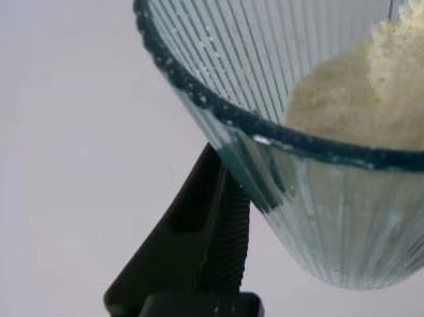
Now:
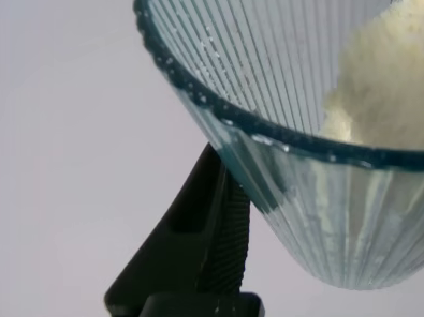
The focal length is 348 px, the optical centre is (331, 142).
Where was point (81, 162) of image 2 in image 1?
[32, 156]
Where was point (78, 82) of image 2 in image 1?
[30, 69]
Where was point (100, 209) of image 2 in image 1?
[54, 208]
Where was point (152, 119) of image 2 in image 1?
[116, 112]
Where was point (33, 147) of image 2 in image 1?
out of view
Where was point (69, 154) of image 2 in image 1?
[18, 148]
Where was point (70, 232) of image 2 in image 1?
[17, 234]
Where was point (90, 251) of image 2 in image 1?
[41, 253]
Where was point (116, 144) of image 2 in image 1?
[74, 137]
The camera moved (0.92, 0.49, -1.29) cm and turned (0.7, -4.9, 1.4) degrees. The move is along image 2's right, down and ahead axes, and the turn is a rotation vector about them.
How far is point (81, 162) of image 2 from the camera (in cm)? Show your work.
Match in image 1: (32, 156)
Lens distortion: too large to triangulate
Depth by eye ≈ 42.8 cm
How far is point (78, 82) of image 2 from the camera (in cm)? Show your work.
Match in image 1: (30, 69)
Lens distortion: small
Without the rotation = (30, 69) rotated by (-0.7, 4.9, -1.4) degrees = (78, 85)
Disparity in y = 85 - 82 = 3 px, too small to triangulate
Depth by eye ≈ 38.7 cm
